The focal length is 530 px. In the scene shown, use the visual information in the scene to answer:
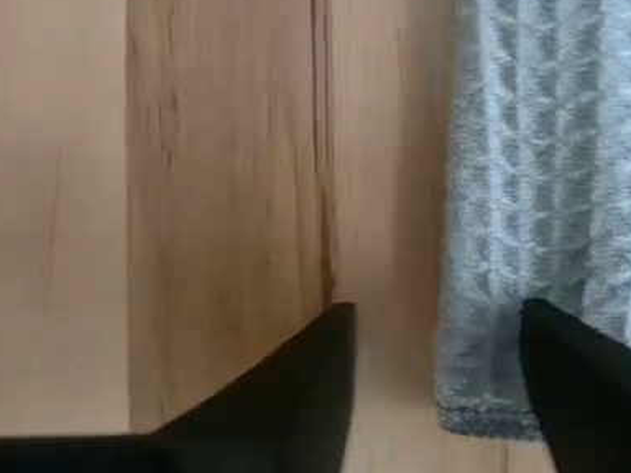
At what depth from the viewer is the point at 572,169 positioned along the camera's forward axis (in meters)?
0.098

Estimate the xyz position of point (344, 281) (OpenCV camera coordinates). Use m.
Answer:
(0.006, 0.009, 0.106)

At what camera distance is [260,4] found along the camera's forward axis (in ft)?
0.334

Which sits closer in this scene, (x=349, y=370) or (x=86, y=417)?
(x=349, y=370)

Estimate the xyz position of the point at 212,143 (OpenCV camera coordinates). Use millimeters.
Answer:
(-19, -18, 106)

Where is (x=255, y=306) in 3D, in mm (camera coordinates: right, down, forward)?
(-11, 14, 108)

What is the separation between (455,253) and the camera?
10.2 centimetres

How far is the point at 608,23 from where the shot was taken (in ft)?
0.309

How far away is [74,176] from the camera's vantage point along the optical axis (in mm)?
109

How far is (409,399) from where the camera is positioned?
0.107 meters

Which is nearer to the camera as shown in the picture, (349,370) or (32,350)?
(349,370)

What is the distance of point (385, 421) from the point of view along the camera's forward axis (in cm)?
10.8

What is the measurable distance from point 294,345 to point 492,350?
0.143ft

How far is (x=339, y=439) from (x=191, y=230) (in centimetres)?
4.9

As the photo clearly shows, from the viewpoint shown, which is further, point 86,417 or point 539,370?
point 86,417

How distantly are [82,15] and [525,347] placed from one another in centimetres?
10.5

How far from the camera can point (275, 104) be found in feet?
0.340

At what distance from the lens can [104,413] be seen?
0.114 meters

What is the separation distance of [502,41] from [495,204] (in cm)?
3.1

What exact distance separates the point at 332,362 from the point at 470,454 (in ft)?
0.155

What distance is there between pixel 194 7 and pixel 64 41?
25mm
